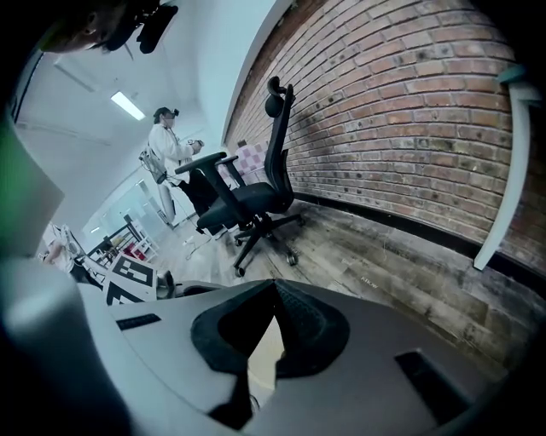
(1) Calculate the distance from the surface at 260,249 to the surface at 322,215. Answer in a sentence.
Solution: I get 0.592 m.
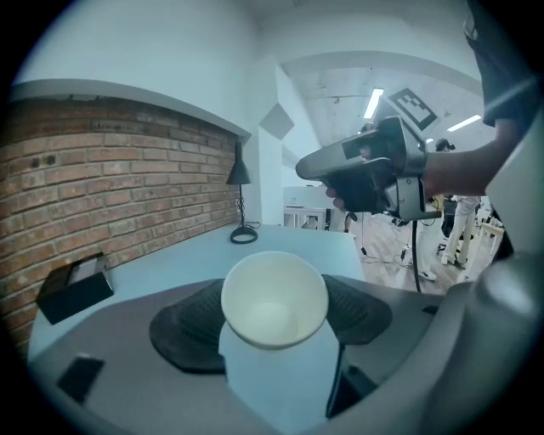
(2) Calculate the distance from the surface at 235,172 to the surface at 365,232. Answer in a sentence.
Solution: I get 3.201 m.
